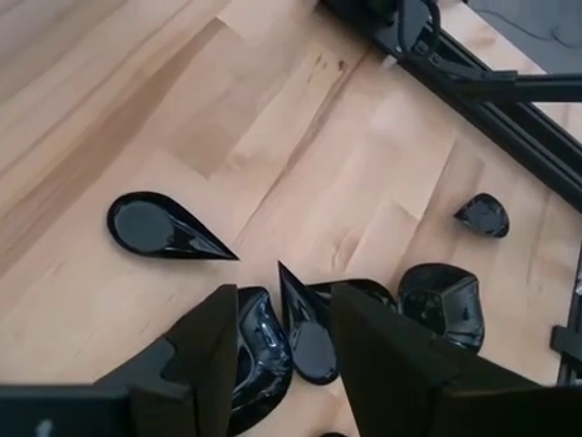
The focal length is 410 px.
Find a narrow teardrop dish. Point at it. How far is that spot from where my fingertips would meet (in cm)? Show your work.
Where the fingertips would meet: at (287, 306), depth ~ 11.0 cm
Narrow teardrop dish: at (304, 335), depth ~ 30.5 cm
Ahead = object depth - fingertip depth = 30.5 - 11.0 = 19.5 cm
Right of the fingertips ~ 3.0 cm
Down from the fingertips ~ 5.6 cm
Straight-line distance = sqrt(ahead**2 + right**2 + down**2) = sqrt(19.5**2 + 3.0**2 + 5.6**2) = 20.5 cm
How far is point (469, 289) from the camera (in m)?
0.36
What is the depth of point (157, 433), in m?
0.04
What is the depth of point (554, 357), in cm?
40.4
